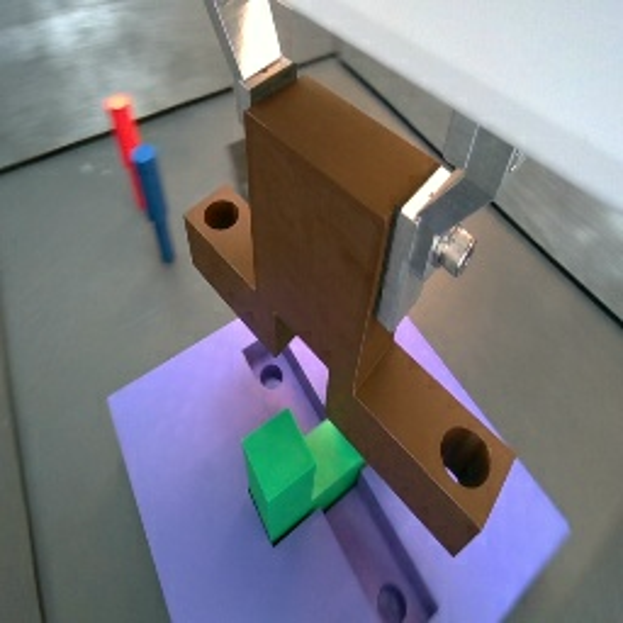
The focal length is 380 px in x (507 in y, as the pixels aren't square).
I'm checking: the spot at pixel x=349, y=495 further than 50 centimetres from the camera? No
How far away does the spot at pixel x=120, y=264 sit from the point where this was shot in cm? The camera is 41.3 centimetres from the spot at pixel x=120, y=264.
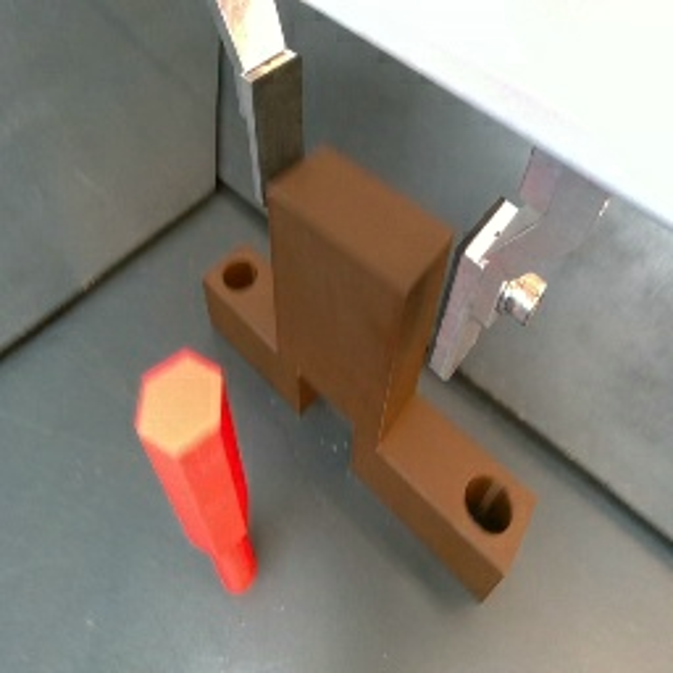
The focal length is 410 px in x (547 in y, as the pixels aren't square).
I'm checking: the spot at pixel x=253, y=279 further than 50 centimetres from the camera? No
How far away does the spot at pixel x=408, y=508 sit from the point where this was shot in cm? The camera is 18.0 centimetres from the spot at pixel x=408, y=508.
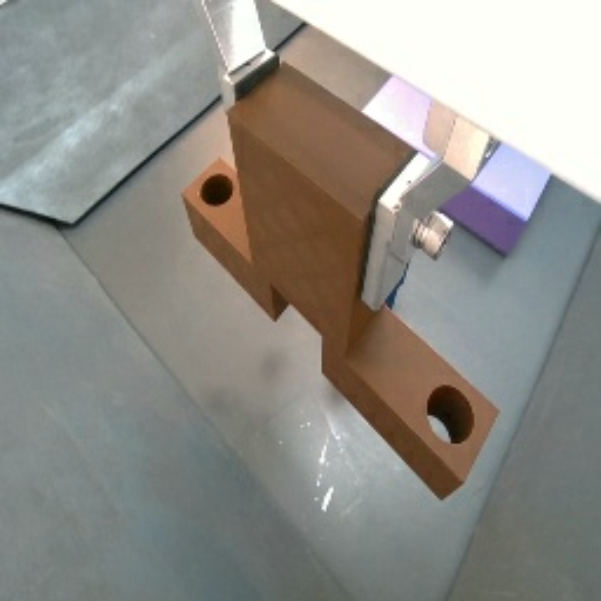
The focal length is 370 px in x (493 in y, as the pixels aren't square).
I'm checking: the spot at pixel x=252, y=562 further than 60 centimetres from the camera? No
How far away does the spot at pixel x=353, y=327 sit from the point where this was shot in cm? The camera is 14.5 centimetres from the spot at pixel x=353, y=327.
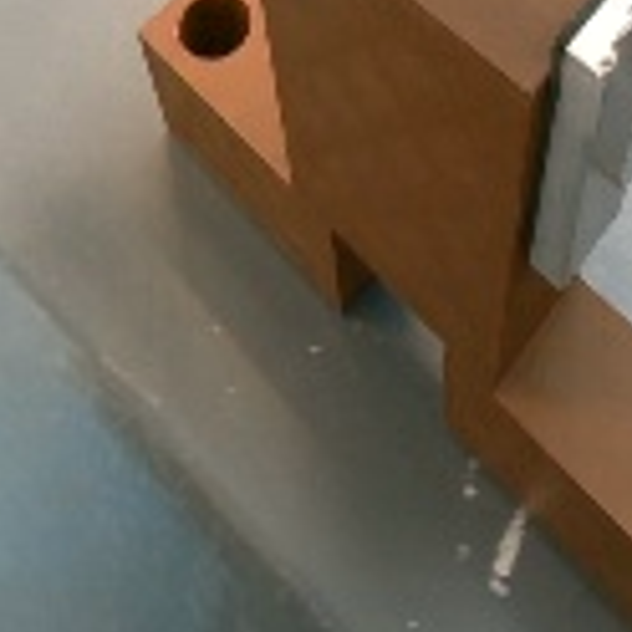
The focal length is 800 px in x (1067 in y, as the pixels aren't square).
I'm checking: the spot at pixel x=451, y=328 further than 26 centimetres from the camera? No
How far away does the spot at pixel x=89, y=435 sit from the point where this was shot in cm? The camera is 18.3 centimetres from the spot at pixel x=89, y=435.
